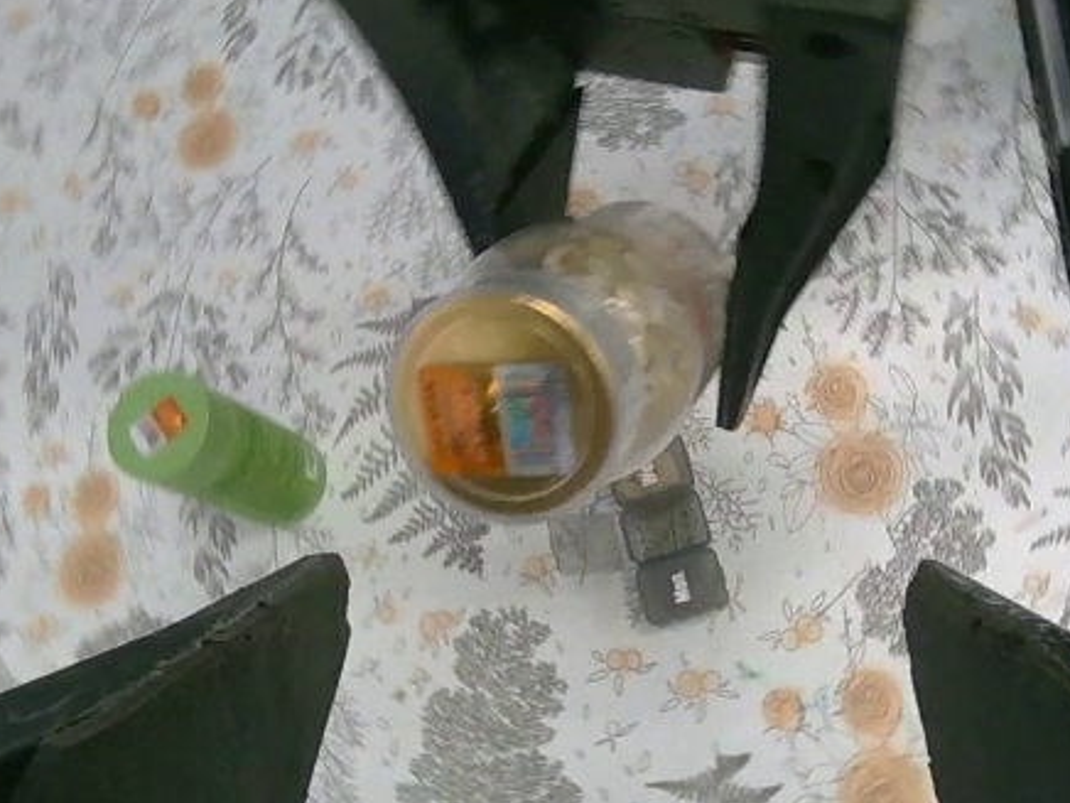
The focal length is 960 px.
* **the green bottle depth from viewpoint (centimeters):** 40.6
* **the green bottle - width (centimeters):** 4.5
